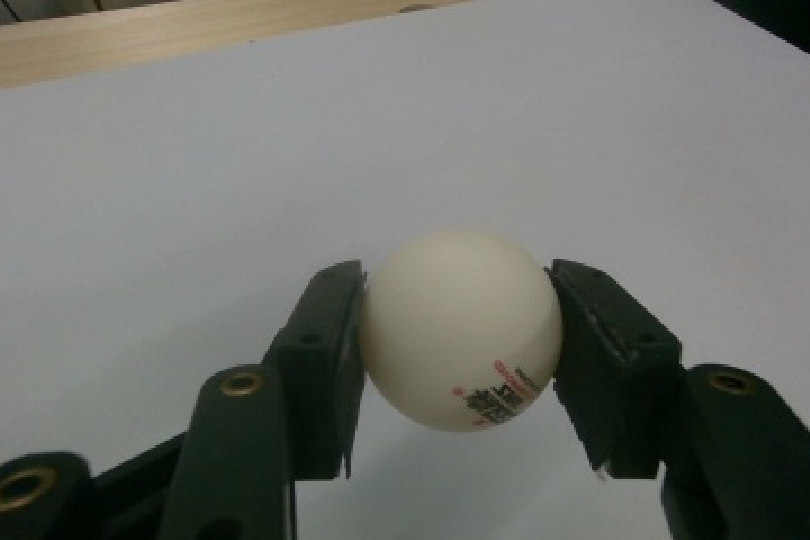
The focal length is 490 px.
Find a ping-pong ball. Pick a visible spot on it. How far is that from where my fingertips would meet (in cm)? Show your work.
Where the fingertips would meet: pixel (451, 302), depth ≈ 11.4 cm
Ping-pong ball: pixel (460, 313), depth ≈ 6.9 cm
Forward = object depth - fingertip depth = 6.9 - 11.4 = -4.5 cm
Right of the fingertips ≈ -0.2 cm
Down from the fingertips ≈ -0.1 cm
Straight-line distance = sqrt(forward^2 + right^2 + down^2) = sqrt((-4.5)^2 + (-0.2)^2 + (-0.1)^2) = 4.5 cm
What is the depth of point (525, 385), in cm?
7.1
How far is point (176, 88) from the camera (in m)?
0.250
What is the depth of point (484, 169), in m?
0.249
